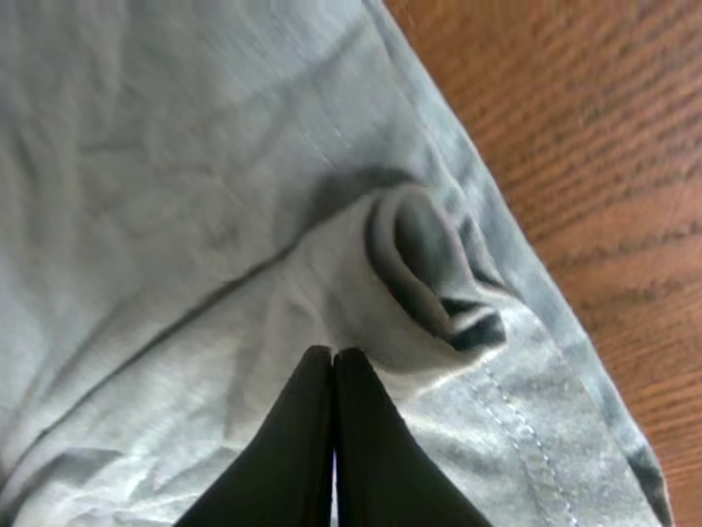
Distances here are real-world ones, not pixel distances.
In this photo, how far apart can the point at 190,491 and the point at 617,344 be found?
14.6 cm

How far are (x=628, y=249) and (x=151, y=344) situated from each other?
0.12 m

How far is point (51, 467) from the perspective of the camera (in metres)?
0.19

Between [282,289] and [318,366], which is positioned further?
[282,289]

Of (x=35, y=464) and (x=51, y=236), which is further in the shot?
(x=35, y=464)

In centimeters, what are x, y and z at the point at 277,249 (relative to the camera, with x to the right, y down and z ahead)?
(-1.7, -0.3, 10.9)

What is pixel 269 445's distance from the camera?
60 millimetres

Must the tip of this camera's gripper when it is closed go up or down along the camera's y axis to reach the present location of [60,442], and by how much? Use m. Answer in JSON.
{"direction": "down", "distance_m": 0.036}

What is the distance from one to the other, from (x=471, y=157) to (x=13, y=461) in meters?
0.23

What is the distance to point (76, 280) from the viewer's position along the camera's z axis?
0.14 metres

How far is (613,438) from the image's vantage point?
0.10m

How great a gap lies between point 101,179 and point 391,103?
0.08 meters

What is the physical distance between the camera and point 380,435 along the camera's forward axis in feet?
0.20

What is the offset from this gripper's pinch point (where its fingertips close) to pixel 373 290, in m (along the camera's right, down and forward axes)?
(0.009, -0.029, 0.008)

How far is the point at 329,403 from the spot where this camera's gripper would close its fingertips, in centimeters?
2.4

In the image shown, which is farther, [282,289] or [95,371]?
[95,371]

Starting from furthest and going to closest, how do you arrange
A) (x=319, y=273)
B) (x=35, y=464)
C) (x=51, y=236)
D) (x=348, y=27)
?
(x=35, y=464) > (x=51, y=236) > (x=319, y=273) > (x=348, y=27)

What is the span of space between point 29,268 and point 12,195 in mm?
25

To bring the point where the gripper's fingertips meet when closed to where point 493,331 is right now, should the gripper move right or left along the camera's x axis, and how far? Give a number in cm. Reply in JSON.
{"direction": "right", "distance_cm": 3.3}

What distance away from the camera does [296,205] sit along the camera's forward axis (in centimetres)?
10.2

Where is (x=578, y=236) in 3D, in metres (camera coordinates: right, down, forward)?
(0.042, -0.005, 0.089)

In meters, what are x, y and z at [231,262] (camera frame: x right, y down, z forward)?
(-0.029, 0.000, 0.115)

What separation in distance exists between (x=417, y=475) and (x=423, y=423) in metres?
0.06

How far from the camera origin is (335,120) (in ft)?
0.30

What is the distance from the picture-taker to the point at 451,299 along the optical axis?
98mm

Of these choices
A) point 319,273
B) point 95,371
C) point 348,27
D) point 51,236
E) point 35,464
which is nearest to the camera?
point 348,27

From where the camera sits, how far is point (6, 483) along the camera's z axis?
0.703 feet
